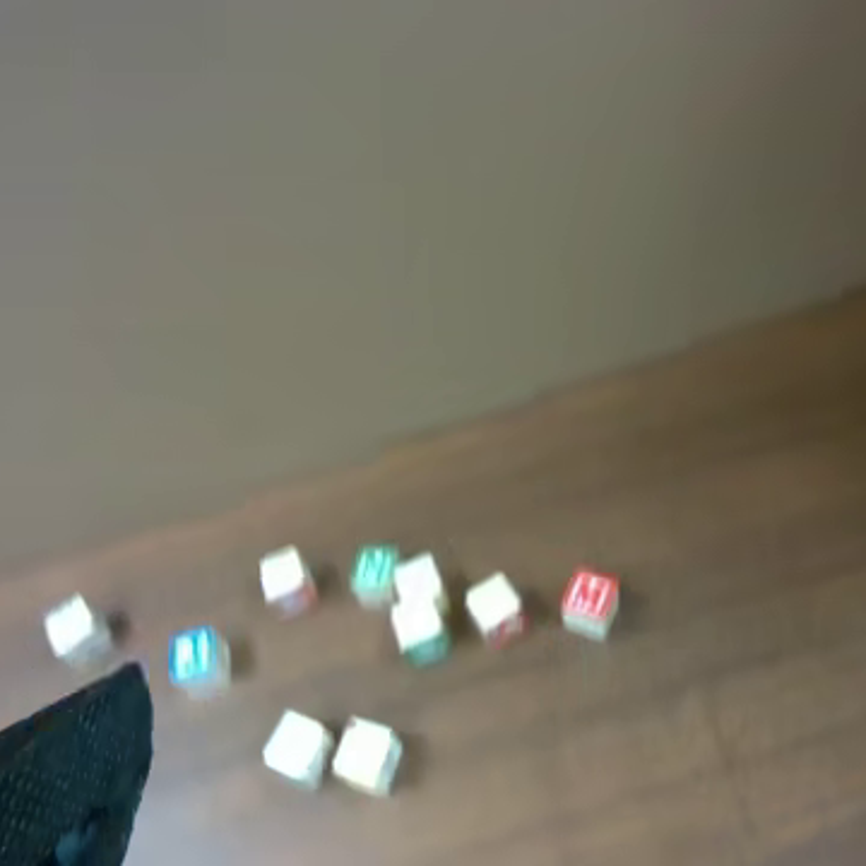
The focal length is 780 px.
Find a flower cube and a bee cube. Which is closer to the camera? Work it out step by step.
Flower cube: pixel (366, 766), depth ≈ 47.5 cm
Bee cube: pixel (289, 592), depth ≈ 57.0 cm
Compare the depths: 47.5 < 57.0
Closer to the camera: flower cube
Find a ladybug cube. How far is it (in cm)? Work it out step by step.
Position in the image: (590, 602)
Opposite edges: (580, 634), (600, 572)
Size in pixels = √((600 − 580)² + (634 − 572)²) = 65 px
Actual size ≈ 4.5 cm
Depth = focal length × actual size / size in pixels = 780 × 4.5 / 65 = 54.0 cm
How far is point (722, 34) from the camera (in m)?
0.492
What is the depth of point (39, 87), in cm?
40.4
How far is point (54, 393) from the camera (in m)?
0.543
